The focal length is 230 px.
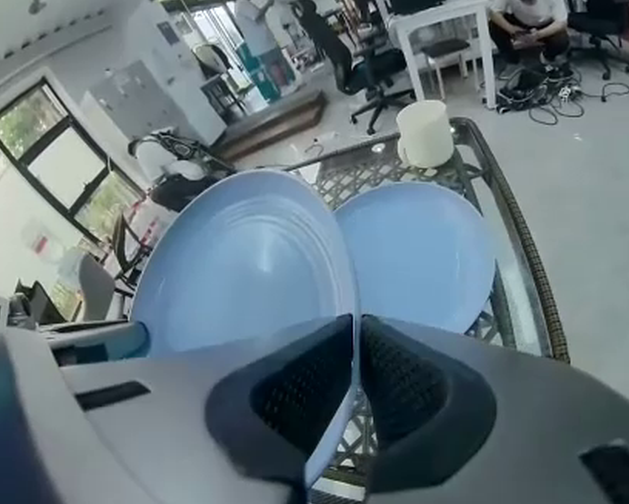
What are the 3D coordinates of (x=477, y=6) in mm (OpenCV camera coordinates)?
(826, -1300, 616)

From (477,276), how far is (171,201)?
2.511m

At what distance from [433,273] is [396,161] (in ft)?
0.850

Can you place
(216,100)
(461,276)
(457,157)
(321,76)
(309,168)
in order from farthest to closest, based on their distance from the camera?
1. (216,100)
2. (321,76)
3. (309,168)
4. (457,157)
5. (461,276)

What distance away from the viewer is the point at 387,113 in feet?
5.499

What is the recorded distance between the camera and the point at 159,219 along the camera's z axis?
2621mm

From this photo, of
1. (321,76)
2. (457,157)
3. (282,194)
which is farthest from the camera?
(321,76)

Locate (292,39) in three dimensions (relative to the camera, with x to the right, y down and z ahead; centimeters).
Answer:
(-92.1, -590.1, 499.3)

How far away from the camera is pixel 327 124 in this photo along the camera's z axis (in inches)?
83.66

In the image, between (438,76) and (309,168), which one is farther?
(438,76)

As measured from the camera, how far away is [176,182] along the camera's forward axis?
2070mm

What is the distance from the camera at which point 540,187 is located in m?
0.741

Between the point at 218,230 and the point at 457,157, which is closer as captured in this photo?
the point at 218,230

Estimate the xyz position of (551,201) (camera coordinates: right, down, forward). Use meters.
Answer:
(1.037, -0.179, 0.691)

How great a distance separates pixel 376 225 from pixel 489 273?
6.71 inches

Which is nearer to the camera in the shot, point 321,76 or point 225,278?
point 225,278

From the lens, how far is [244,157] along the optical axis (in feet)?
9.149

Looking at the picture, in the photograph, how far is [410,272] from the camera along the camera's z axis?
272mm

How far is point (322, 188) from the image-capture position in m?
0.483

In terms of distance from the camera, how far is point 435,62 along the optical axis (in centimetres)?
115.9

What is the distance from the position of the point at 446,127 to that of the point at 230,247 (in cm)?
33.4

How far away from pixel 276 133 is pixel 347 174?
2.383 meters

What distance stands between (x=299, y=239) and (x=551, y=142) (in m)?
1.517
